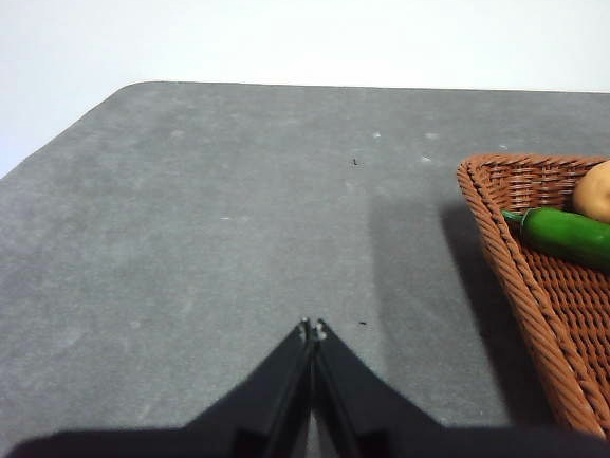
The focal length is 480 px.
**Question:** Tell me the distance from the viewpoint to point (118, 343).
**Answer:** Close to 0.286 meters.

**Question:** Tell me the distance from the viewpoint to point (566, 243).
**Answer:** Close to 0.310 meters.

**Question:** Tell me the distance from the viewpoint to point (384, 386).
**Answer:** Close to 0.092 meters.

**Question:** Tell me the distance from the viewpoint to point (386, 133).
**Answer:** Close to 0.584 meters.

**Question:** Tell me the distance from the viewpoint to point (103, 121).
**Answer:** Close to 0.616 meters.

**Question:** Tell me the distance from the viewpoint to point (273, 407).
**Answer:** Close to 0.084 meters.

